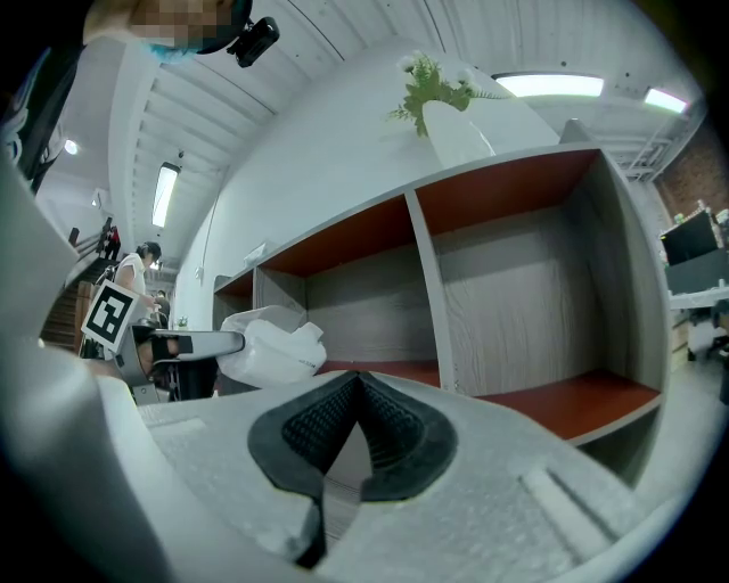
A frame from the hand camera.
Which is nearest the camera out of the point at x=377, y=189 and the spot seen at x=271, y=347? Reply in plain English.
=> Looks like the spot seen at x=271, y=347.
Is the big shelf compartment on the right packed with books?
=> No, that compartment is empty.
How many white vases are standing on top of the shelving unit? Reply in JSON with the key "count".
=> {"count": 1}
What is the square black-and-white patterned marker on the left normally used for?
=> Helping cameras track position and orientation
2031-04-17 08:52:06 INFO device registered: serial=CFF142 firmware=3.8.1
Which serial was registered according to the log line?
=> CFF142
